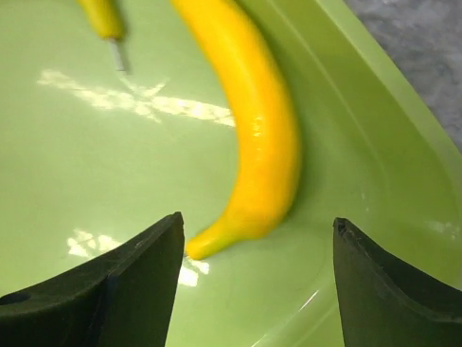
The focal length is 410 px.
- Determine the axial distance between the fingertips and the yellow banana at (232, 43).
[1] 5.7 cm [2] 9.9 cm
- [2]
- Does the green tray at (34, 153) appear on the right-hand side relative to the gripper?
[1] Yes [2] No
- [2]
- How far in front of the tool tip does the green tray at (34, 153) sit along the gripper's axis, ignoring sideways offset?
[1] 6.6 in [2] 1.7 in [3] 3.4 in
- [3]
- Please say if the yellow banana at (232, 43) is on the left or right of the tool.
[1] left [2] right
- [1]
